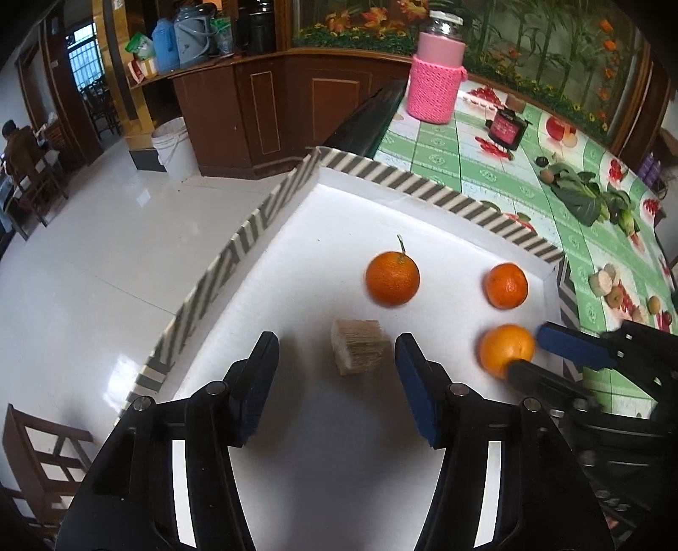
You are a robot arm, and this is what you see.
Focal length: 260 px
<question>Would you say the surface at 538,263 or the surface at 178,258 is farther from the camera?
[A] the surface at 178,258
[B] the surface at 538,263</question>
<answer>[A] the surface at 178,258</answer>
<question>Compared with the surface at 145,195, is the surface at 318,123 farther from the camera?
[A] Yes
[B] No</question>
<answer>[B] No</answer>
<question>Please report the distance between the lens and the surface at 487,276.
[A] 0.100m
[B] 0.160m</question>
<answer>[B] 0.160m</answer>
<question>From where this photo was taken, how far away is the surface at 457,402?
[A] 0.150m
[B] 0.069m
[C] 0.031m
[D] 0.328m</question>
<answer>[B] 0.069m</answer>
